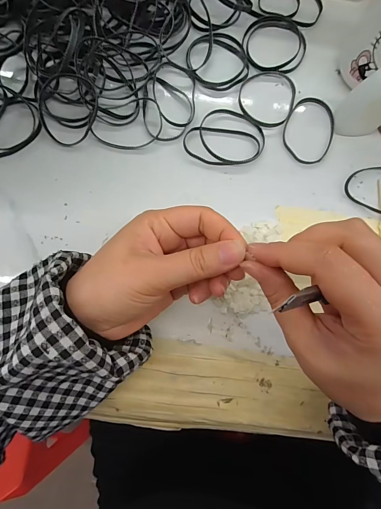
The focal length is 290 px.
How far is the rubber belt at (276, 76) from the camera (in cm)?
28.6
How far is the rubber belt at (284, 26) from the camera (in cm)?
29.6
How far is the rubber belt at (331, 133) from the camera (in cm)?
28.2
